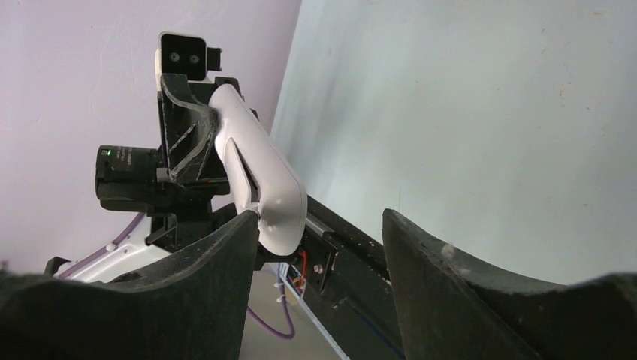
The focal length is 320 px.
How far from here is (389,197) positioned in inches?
15.03

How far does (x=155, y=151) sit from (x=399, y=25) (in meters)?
0.327

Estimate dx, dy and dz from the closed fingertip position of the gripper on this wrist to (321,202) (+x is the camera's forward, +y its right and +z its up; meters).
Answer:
(0.359, 0.001, -0.015)

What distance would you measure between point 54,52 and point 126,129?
0.542 feet

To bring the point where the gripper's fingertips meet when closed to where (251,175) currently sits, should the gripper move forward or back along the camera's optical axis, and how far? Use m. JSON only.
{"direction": "forward", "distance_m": 0.023}

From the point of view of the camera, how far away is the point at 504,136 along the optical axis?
0.275 metres

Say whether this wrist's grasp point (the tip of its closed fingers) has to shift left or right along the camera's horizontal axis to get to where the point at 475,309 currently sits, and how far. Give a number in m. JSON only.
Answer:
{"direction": "right", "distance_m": 0.029}

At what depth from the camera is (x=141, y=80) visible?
0.631 m

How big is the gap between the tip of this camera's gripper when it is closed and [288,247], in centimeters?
2.6

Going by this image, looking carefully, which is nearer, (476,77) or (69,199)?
(476,77)

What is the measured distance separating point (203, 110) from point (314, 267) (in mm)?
325

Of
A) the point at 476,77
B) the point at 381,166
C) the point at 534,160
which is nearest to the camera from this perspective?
the point at 534,160

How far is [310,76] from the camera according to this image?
593 millimetres

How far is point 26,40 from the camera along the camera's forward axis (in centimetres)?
53.8

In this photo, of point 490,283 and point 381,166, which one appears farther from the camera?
point 381,166

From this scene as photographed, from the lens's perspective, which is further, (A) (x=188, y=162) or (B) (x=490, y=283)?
(A) (x=188, y=162)

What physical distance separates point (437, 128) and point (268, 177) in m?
0.237

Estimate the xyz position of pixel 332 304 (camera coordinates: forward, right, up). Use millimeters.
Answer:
(440, 16, -168)

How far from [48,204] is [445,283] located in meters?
0.769

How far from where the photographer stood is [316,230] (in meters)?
0.500

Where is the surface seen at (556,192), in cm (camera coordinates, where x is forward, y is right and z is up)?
(23.6, 17.4, -0.8)

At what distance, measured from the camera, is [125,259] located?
1.302 ft

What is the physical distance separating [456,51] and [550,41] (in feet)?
0.297

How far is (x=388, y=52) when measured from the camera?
0.419m

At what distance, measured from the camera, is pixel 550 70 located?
251 millimetres

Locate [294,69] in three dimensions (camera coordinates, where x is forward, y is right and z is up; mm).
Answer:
(658, -53, 229)

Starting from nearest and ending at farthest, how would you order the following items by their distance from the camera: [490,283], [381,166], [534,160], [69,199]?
[490,283]
[534,160]
[381,166]
[69,199]
